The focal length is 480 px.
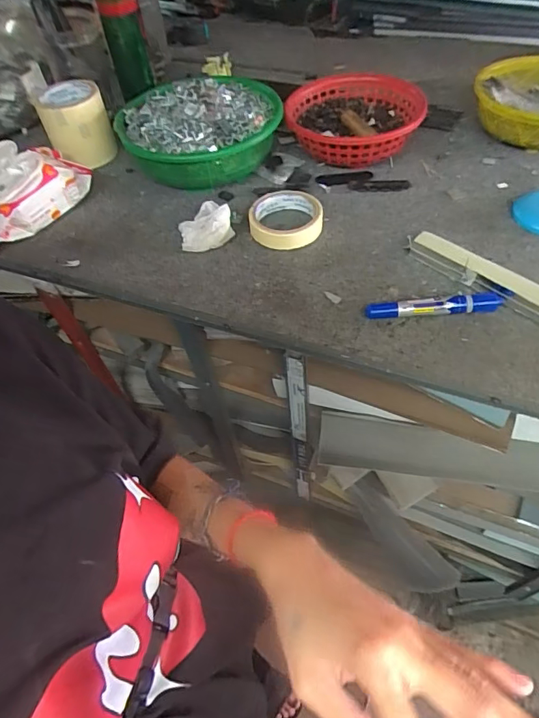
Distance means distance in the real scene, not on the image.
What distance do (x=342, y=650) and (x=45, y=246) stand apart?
0.561 m

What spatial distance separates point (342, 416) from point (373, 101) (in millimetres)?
463

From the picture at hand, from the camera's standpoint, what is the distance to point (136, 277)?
562 millimetres

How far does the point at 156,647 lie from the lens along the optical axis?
39.9cm

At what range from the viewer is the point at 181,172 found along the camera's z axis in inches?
23.84

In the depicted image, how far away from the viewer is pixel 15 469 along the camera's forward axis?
24.1 cm

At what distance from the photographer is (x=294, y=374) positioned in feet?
2.023

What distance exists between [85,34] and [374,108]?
433 mm

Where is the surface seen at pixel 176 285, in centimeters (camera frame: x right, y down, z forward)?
(-10.8, -8.6, 55.4)

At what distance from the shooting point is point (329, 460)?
25.95 inches

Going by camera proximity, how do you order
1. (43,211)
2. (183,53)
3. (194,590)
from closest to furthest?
(194,590) < (43,211) < (183,53)

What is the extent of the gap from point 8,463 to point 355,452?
484 millimetres

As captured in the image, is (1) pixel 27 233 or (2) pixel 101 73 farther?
(2) pixel 101 73

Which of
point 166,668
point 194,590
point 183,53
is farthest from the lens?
point 183,53

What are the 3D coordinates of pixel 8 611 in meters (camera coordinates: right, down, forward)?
(-0.120, 0.116, 0.219)

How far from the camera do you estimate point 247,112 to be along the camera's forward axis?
639mm

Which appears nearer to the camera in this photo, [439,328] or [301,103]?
[439,328]

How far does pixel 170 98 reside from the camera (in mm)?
646

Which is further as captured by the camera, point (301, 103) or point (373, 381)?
point (301, 103)

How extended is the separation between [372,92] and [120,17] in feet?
1.255

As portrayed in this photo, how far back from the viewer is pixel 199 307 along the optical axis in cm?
52.9

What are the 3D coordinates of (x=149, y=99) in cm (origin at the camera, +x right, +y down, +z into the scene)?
(-16.6, -36.0, 65.7)

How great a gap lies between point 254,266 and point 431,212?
0.243 meters
